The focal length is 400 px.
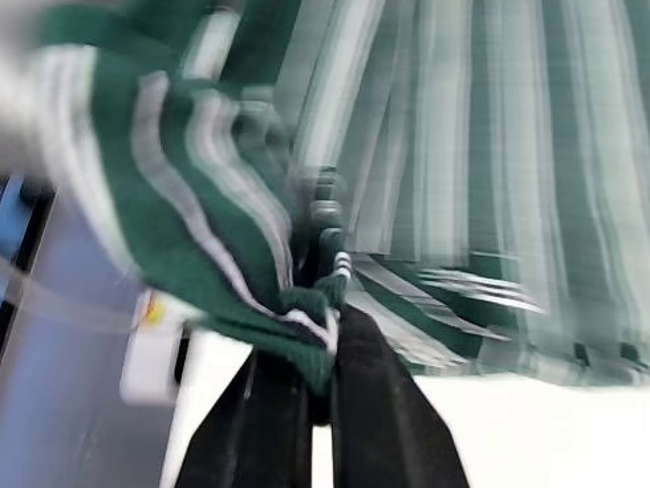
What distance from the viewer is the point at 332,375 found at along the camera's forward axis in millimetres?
62

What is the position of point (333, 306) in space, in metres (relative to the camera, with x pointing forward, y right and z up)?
(0.070, 0.002, -0.011)

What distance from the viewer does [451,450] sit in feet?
0.19

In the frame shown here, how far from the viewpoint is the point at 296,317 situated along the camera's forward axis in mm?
68

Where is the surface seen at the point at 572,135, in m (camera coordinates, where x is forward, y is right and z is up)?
(0.179, 0.110, 0.048)

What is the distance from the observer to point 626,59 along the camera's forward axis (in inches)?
7.19

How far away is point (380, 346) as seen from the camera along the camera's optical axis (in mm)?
65

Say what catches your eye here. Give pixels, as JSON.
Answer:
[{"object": "T-shirt", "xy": [259, 267]}]

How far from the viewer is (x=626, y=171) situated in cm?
16.6

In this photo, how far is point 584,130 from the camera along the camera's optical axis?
0.585 feet

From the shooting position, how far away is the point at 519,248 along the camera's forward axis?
0.539 feet

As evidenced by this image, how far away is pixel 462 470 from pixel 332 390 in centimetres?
2.3
